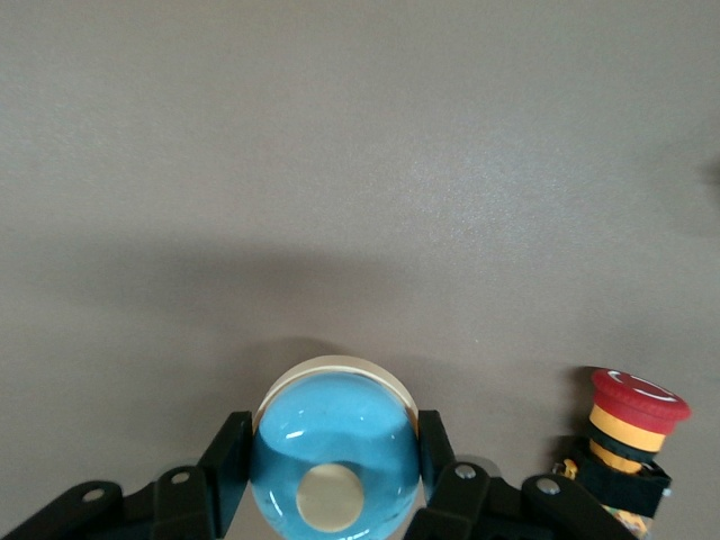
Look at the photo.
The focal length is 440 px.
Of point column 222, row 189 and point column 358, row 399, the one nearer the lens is point column 358, row 399.
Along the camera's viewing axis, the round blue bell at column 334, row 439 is 5.1 in out.
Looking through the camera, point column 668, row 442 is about 8.1 in away.
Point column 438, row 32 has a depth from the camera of 7.6 in.
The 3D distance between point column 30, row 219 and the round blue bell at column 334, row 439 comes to 7.1 in.
